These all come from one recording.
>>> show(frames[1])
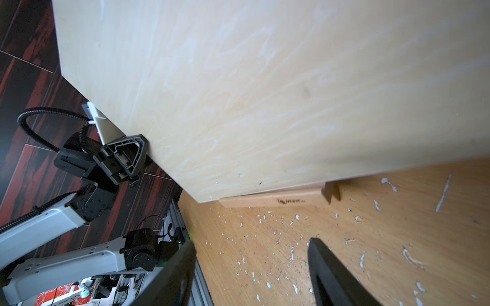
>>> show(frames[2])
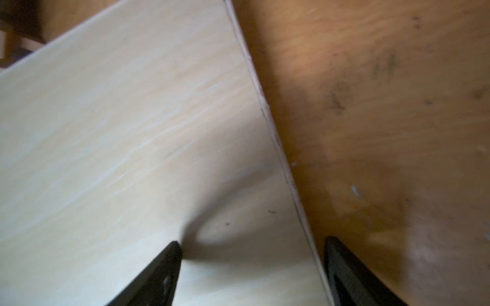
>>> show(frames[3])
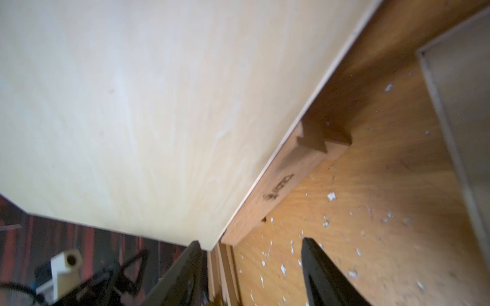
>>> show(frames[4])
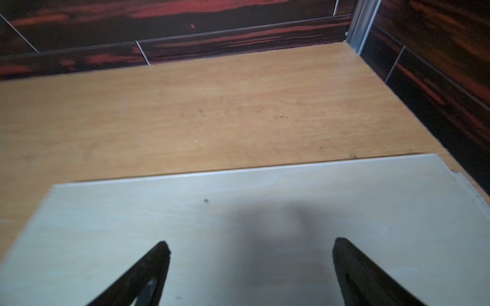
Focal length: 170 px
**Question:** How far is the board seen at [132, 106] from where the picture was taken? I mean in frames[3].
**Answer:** 95 mm.

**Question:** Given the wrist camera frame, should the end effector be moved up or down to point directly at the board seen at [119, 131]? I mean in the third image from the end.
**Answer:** Up.

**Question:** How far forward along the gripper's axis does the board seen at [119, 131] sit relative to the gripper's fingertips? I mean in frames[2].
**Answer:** 34 mm.

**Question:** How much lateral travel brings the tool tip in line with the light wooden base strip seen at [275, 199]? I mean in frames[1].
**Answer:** 32 mm right.

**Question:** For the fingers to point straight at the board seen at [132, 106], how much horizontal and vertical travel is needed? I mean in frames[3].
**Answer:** 68 mm left / 67 mm up.

